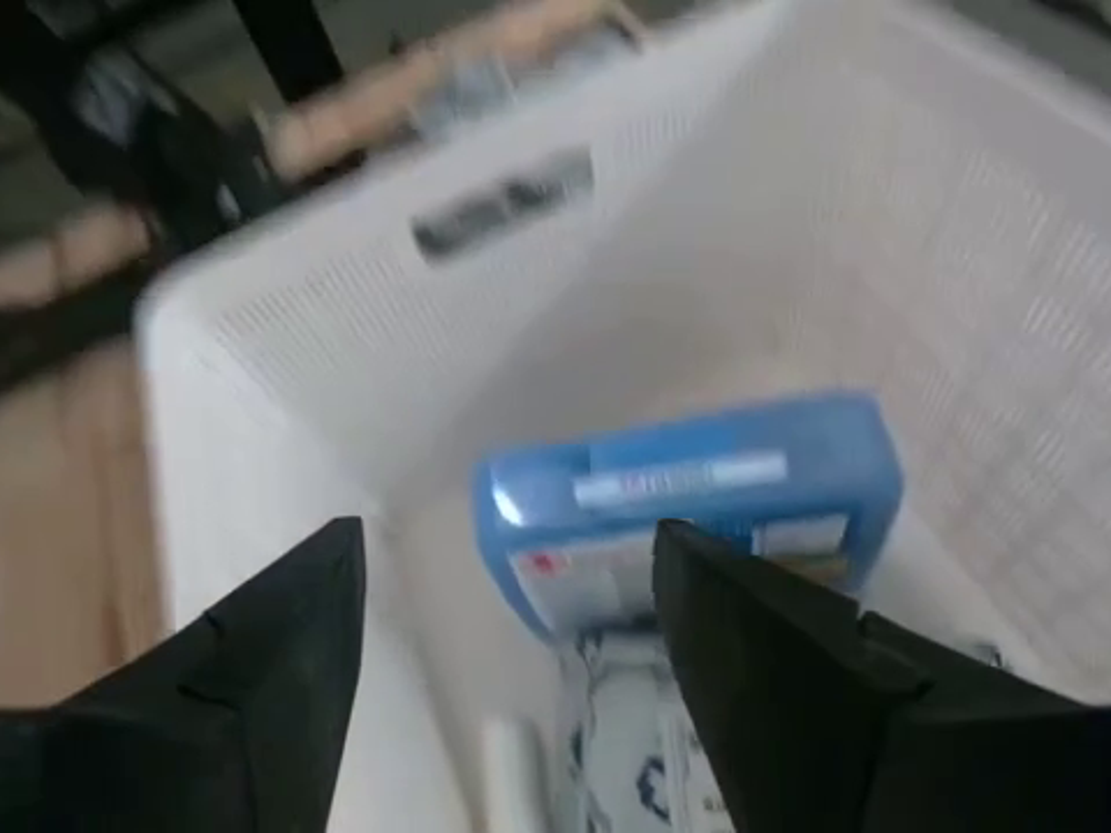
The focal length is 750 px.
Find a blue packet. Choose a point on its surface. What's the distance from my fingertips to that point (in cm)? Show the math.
Where the fingertips would meet: at (522, 544), depth ≈ 10.9 cm
Blue packet: at (690, 496), depth ≈ 26.4 cm
Ahead = object depth - fingertip depth = 26.4 - 10.9 = 15.5 cm
Right of the fingertips ≈ 7.4 cm
Down from the fingertips ≈ 0.9 cm
Straight-line distance = √(ahead² + right² + down²) = √(15.5² + 7.4² + 0.9²) = 17.2 cm
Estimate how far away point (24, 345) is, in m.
0.64
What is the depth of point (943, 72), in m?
0.25
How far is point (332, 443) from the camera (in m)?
0.38
